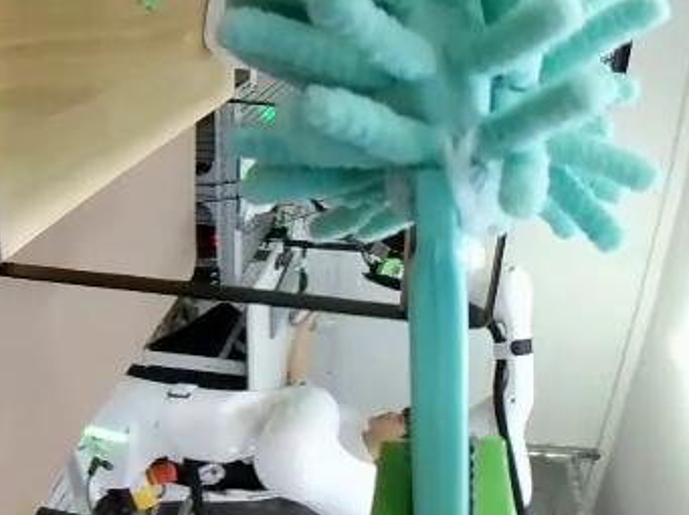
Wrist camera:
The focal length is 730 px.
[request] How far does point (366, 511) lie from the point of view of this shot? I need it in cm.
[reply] That's 102.1 centimeters.
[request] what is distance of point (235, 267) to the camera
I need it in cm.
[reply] About 218.9 centimeters.
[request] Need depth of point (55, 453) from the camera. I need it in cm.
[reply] 69.0 centimeters from the camera.
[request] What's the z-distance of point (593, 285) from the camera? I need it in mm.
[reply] Approximately 3942 millimeters.
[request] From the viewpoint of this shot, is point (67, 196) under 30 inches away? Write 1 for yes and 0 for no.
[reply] 1
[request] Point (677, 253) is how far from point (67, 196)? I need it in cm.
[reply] ~384.6 centimeters
